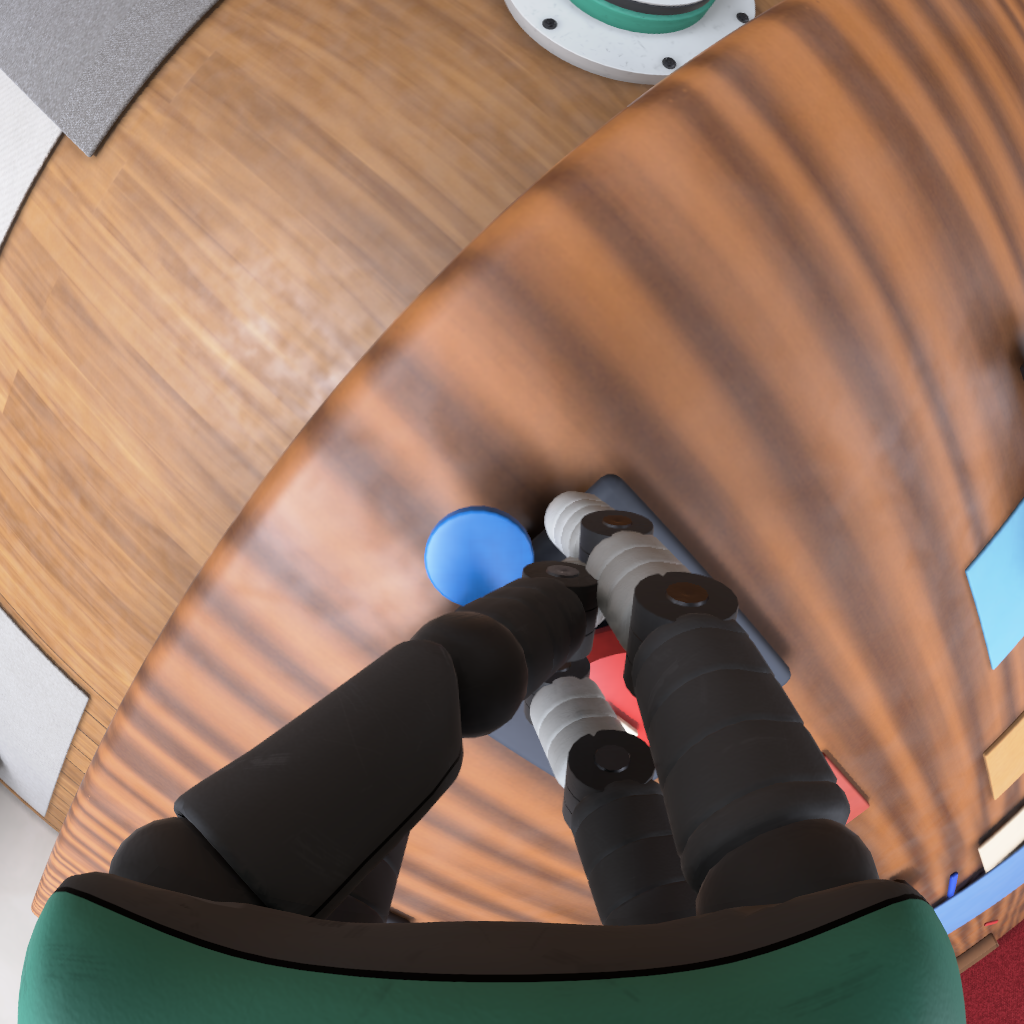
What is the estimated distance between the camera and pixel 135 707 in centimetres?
21.8

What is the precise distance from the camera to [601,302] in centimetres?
15.7

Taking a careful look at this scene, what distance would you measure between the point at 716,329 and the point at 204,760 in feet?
1.032

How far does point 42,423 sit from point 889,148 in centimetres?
144.9

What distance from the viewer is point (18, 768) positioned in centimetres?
131.2

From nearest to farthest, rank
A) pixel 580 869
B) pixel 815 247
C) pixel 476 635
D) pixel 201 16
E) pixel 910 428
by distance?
pixel 476 635 → pixel 815 247 → pixel 910 428 → pixel 580 869 → pixel 201 16

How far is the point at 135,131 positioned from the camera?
0.662 meters

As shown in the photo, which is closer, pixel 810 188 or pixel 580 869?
pixel 810 188

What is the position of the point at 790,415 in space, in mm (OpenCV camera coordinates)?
(102, -35, 171)

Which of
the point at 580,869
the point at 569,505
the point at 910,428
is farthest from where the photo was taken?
the point at 580,869

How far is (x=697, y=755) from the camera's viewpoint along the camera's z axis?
0.052 m

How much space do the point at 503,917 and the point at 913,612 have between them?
32.2 centimetres

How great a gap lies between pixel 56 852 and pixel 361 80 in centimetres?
118.3

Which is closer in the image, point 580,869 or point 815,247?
point 815,247

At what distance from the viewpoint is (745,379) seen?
16.6 cm

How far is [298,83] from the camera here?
669 mm

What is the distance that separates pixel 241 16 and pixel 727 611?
1.245m

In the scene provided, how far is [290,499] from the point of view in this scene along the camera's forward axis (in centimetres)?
17.8

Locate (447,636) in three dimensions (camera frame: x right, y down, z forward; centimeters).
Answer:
(-0.9, 1.7, 7.0)

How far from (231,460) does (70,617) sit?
0.772m

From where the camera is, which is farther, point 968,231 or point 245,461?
point 245,461

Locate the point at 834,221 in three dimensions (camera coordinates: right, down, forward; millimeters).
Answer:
(117, -106, 145)

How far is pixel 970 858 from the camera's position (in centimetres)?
35.4
